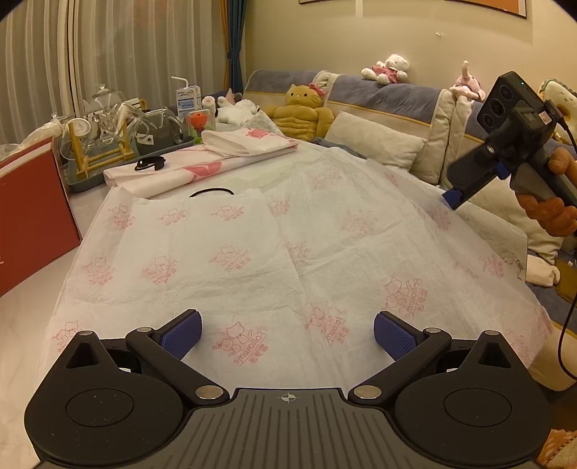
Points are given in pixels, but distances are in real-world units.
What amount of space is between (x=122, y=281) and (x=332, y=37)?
1.957 meters

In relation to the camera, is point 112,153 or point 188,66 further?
point 188,66

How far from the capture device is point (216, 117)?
1545mm

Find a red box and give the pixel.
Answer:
(32, 206)

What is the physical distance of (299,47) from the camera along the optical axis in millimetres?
1596

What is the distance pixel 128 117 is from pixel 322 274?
17.38 inches

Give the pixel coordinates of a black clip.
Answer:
[150, 164]

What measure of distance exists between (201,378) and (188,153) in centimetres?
41.0

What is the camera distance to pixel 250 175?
0.342 m

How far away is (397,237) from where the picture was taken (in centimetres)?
22.4

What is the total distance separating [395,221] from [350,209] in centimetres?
4.7

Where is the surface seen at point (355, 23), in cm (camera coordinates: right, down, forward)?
(43.7, -146.6, 124.5)

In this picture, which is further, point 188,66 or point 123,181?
point 188,66

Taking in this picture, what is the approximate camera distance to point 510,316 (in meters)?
0.152

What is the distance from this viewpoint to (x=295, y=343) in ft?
0.480

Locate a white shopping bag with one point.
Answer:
(289, 235)

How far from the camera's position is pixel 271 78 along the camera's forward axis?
5.689ft

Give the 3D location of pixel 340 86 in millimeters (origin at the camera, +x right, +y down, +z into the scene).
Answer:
(316, -978, 1376)

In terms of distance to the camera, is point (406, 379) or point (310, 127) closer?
point (406, 379)

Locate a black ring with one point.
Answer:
(211, 192)

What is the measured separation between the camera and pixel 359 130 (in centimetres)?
122.7
